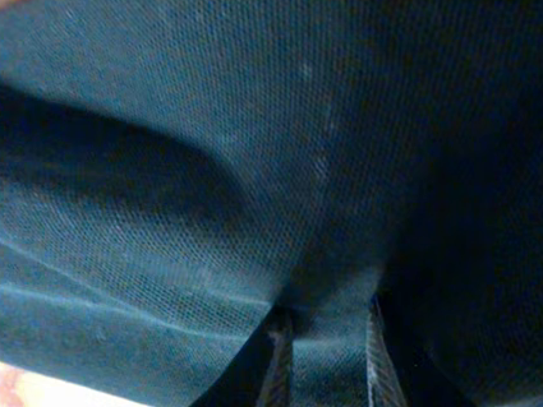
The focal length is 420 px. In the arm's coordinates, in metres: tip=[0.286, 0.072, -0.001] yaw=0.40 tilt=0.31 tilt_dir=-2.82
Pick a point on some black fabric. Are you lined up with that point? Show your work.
Black fabric: pixel (235, 135)
Going straight down, the gripper lands at: (337, 313)
Error right in the picture: about -0.024 m
Error up in the picture: about 0.043 m
Picture right, in the arm's axes = (cos(yaw), sin(yaw)) = (cos(0.40), sin(0.40)) = (0.921, 0.389)
Picture up, in the arm's axes = (-sin(yaw), cos(yaw)) = (-0.389, 0.921)
Move = error right * picture right + error up * picture up = -0.024 * (0.921, 0.389) + 0.043 * (-0.389, 0.921) = (-0.039, 0.030) m
New position = tip + move = (0.286, 0.072) + (-0.039, 0.030) = (0.247, 0.102) m
Length of the move = sqrt((-0.039)^2 + 0.030^2) = 0.049 m
Lined up (within 0.02 m)? 0.049 >= 0.02, so no
